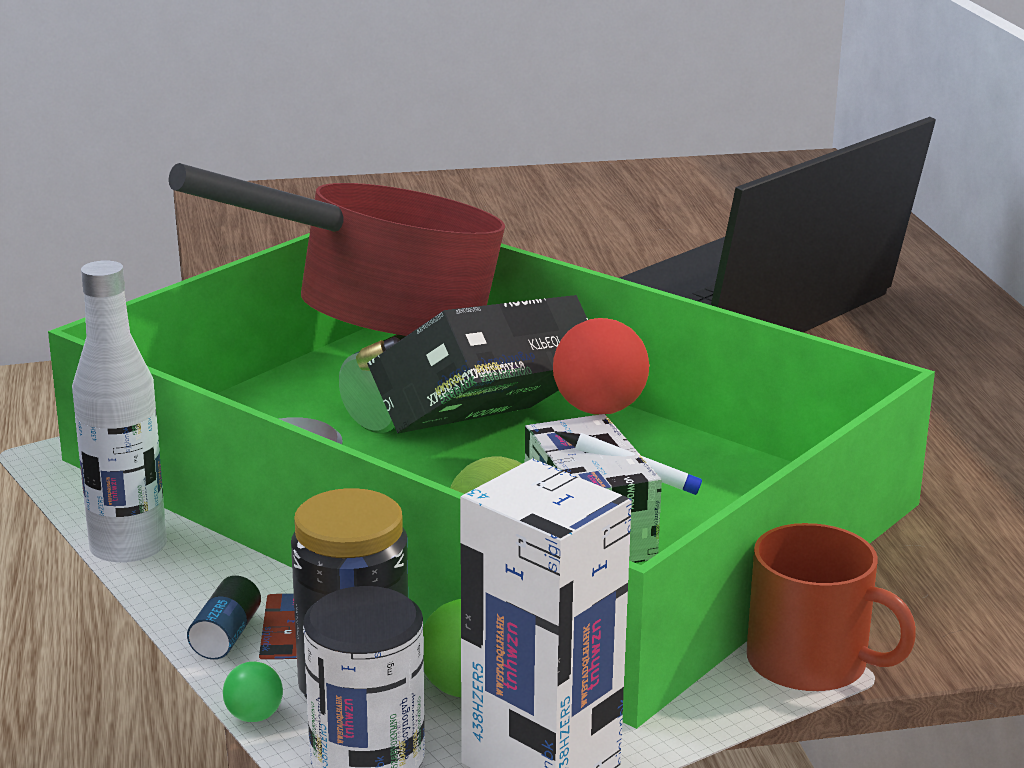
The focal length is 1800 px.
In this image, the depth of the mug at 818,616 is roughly 1.2m.
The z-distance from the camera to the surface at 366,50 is 3.8m.
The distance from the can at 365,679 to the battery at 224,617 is 0.2m.
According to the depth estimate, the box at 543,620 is 1.1m from the camera.
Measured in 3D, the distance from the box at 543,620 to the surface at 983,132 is 1.1m.
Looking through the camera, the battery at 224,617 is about 1.3m away.
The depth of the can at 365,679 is 1.1m.
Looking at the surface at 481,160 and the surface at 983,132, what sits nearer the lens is the surface at 983,132.
